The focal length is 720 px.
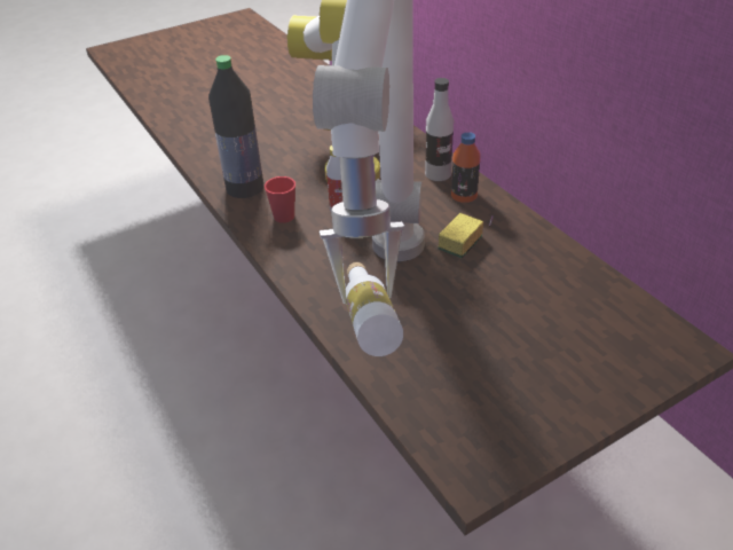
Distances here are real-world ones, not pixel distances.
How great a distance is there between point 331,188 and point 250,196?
0.214 m

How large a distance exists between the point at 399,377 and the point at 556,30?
3.261 ft

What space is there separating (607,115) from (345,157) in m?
0.977

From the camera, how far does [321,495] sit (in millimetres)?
1763

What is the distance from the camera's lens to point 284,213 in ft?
5.014

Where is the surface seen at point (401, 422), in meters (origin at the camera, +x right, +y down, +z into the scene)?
(0.055, 0.232, 1.138)

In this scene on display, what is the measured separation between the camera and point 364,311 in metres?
0.940

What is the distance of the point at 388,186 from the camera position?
52.58 inches

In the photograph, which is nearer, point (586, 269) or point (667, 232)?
point (586, 269)

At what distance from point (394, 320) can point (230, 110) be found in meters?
0.753

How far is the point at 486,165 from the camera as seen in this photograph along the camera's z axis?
7.113ft

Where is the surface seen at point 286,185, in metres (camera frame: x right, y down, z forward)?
(-0.170, -0.192, 1.542)

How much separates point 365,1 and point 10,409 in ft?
5.355

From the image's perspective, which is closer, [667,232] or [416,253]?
[416,253]

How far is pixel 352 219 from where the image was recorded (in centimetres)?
94.9

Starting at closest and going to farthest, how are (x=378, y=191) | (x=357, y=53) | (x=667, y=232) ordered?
(x=357, y=53) < (x=378, y=191) < (x=667, y=232)

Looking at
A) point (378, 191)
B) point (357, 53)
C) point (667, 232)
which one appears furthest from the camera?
point (667, 232)

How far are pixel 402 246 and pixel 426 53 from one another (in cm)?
102.6

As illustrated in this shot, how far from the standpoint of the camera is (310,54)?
1669mm

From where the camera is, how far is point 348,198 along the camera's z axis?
96.0 centimetres

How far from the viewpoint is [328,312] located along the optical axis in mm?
1333

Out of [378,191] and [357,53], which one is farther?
[378,191]

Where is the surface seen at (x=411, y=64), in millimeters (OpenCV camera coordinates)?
(72, -336, 1153)
